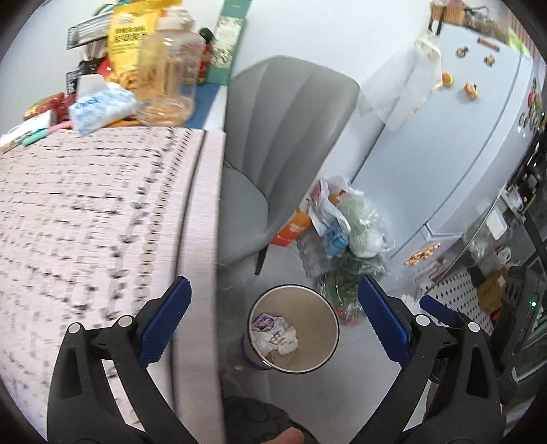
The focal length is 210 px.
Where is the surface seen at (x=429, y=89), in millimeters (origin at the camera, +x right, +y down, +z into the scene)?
(578, -478, 497)

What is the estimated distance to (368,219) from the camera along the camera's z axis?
804mm

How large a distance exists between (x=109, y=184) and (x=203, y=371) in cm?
23.8

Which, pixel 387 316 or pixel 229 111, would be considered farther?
pixel 229 111

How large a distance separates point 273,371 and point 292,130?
91.7 cm

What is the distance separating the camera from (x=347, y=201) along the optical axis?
88.1 cm

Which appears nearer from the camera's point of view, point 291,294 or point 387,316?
point 387,316

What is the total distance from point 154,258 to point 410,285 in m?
1.565

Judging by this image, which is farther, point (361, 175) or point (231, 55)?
point (361, 175)

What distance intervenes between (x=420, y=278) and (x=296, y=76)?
1.521 meters

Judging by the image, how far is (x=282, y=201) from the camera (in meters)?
0.585

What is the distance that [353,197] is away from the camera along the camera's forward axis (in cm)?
87.0

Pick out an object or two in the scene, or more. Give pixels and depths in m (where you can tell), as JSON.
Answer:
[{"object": "tissue pack", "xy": [99, 106]}, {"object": "plastic jar", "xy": [169, 75], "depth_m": 0.266}, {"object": "pink patterned cloth", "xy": [85, 222]}, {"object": "round trash bin", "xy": [320, 307], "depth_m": 0.554}, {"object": "fridge", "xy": [462, 137]}]

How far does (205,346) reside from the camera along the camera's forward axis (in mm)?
136

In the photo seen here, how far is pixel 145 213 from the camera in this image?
0.197 meters

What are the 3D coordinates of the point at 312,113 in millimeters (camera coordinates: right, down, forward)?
(105, -282, 506)

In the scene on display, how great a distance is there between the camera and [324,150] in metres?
0.448

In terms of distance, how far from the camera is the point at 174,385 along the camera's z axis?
105 millimetres
